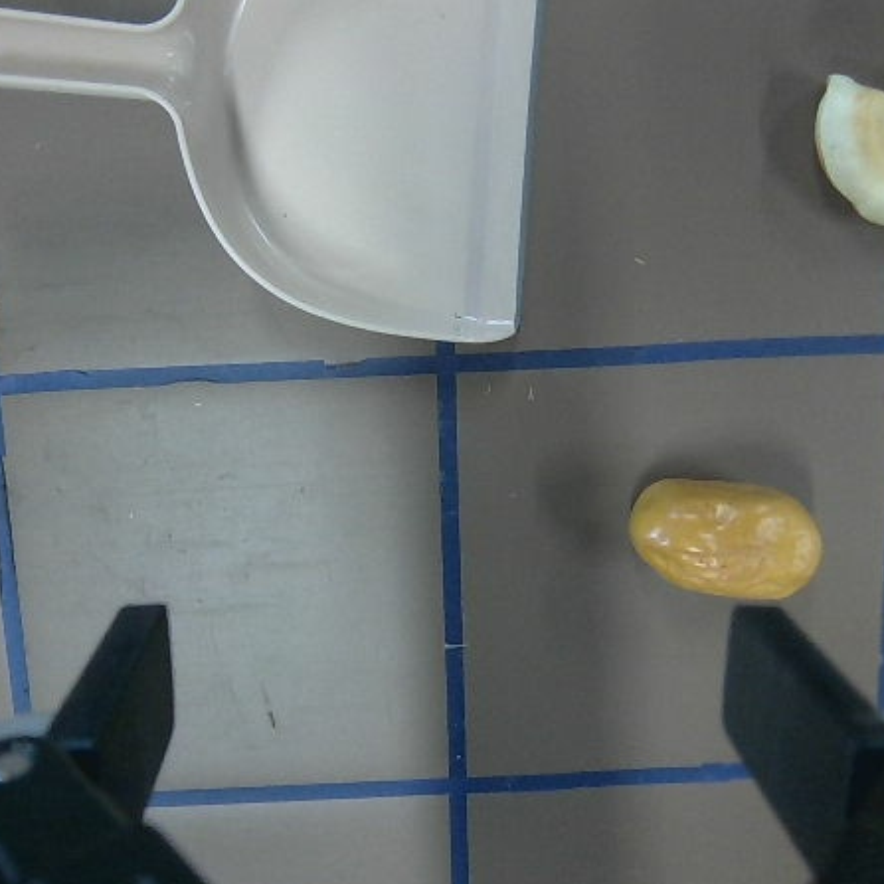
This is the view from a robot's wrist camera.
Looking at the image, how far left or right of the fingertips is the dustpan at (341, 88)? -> About 3.9 centimeters to the left, I think.
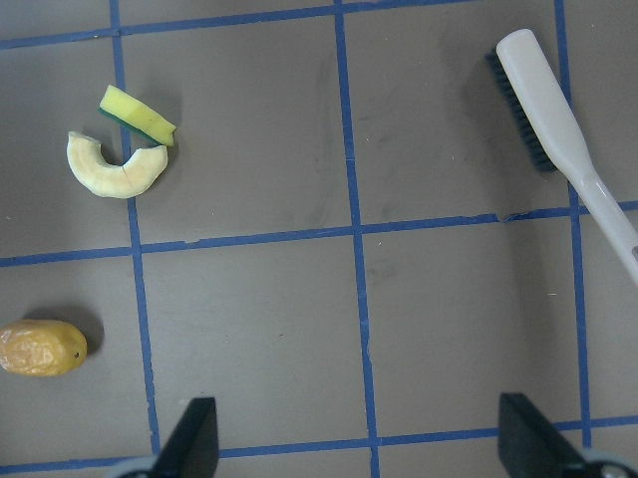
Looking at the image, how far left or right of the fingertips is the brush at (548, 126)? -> About 20.5 centimeters to the right, I think.
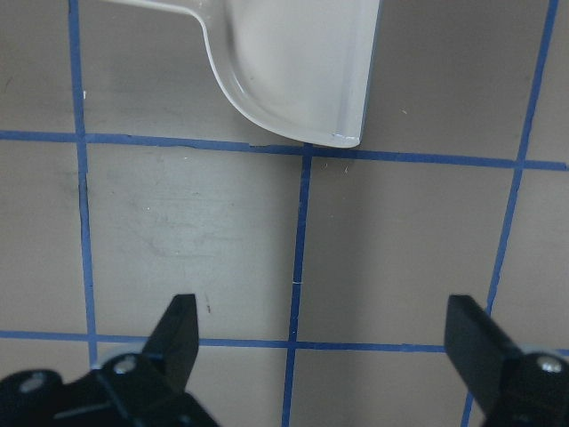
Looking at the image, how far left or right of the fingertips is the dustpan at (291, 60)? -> About 1.9 centimeters to the left, I think.
